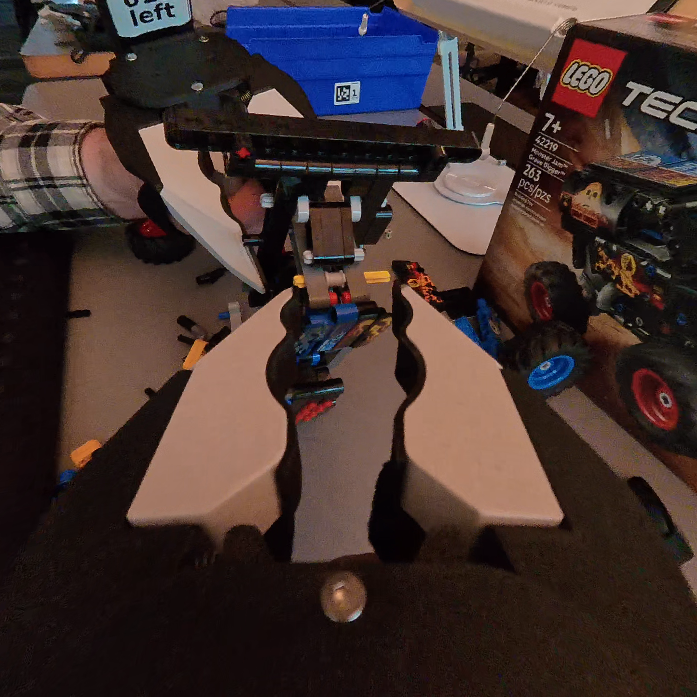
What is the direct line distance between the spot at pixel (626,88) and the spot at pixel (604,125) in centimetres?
1.7 centimetres
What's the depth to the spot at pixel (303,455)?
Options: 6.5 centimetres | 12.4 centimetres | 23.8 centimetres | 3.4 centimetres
23.8 centimetres
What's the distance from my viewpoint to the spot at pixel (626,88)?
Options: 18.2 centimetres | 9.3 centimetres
18.2 centimetres
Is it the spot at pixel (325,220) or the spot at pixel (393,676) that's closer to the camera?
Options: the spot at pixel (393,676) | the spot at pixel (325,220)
the spot at pixel (393,676)
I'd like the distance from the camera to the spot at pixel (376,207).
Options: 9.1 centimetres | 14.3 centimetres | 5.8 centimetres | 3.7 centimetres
14.3 centimetres
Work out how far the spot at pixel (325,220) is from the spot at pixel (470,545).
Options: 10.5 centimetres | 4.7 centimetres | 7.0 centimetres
10.5 centimetres
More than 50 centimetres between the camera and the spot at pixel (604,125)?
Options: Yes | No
No
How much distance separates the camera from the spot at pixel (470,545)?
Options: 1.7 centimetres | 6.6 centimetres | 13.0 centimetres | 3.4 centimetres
6.6 centimetres
